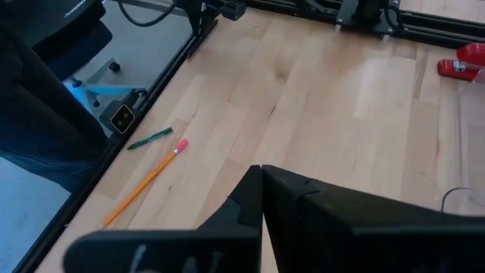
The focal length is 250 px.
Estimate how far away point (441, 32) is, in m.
0.53
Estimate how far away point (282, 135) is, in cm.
45.0
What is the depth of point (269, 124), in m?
0.46
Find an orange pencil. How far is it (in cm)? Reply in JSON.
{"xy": [180, 146], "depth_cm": 44.9}
